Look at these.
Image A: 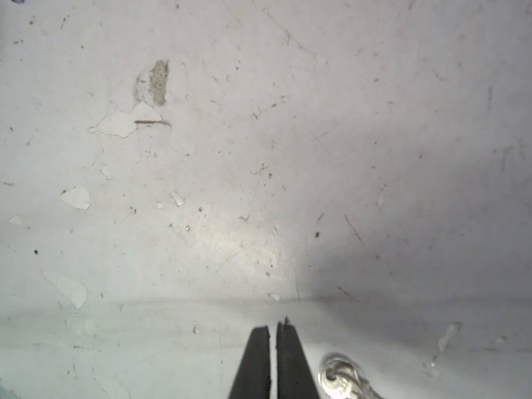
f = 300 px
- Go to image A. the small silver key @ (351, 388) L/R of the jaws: right
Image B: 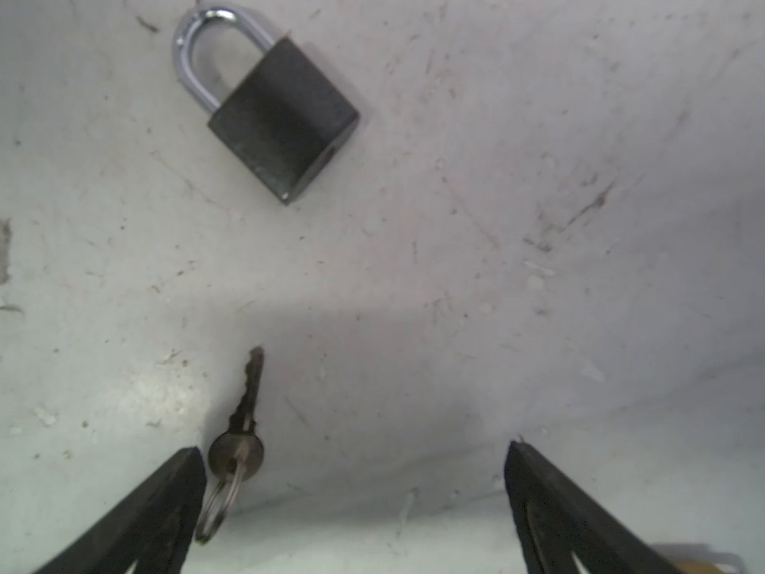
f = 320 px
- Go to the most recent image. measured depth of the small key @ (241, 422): 10.1 cm
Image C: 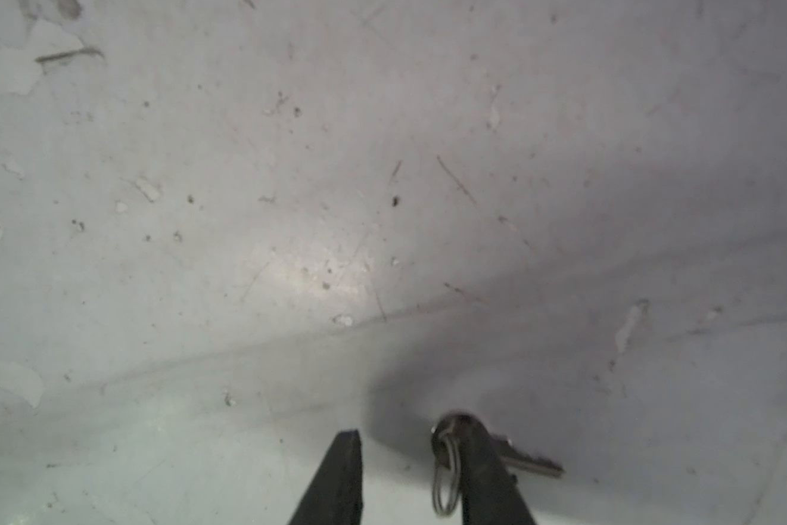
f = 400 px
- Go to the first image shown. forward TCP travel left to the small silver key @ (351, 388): 0.7 cm
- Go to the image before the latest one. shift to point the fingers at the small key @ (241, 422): left 3.4 cm, up 0.4 cm
